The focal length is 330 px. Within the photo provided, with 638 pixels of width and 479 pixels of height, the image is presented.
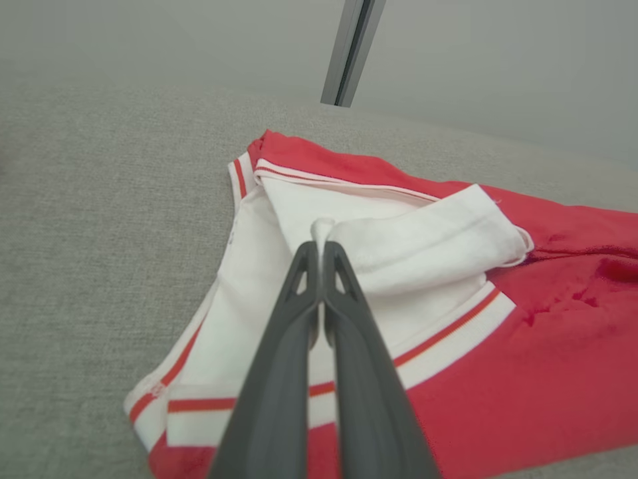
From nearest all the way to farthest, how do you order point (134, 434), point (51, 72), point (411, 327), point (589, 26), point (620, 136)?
point (134, 434), point (411, 327), point (51, 72), point (589, 26), point (620, 136)

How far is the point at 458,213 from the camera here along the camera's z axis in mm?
164

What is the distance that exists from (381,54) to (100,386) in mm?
643

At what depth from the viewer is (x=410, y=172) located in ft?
0.898

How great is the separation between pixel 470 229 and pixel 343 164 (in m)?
0.092

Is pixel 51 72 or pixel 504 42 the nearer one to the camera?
pixel 51 72

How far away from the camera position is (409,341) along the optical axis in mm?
149

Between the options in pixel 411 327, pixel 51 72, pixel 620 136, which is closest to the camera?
pixel 411 327

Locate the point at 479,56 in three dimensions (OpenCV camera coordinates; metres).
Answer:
(0.309, -0.353, 0.597)

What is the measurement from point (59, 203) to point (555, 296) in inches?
11.06

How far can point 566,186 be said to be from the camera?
1.080ft

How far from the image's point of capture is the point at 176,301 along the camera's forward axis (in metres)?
0.150

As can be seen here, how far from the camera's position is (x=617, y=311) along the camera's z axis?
0.613ft

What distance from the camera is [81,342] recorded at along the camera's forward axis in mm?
130

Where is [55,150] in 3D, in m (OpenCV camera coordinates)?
(-0.164, -0.055, 0.202)

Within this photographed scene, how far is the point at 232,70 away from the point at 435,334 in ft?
1.928

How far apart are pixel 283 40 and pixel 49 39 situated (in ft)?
1.244

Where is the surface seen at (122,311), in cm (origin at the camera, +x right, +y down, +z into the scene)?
(-8.3, 3.1, 14.1)

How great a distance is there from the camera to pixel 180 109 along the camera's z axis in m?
0.275

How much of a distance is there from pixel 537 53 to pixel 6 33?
934 millimetres

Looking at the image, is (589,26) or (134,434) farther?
(589,26)

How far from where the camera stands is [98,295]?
144 millimetres

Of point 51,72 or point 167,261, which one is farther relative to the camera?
point 51,72
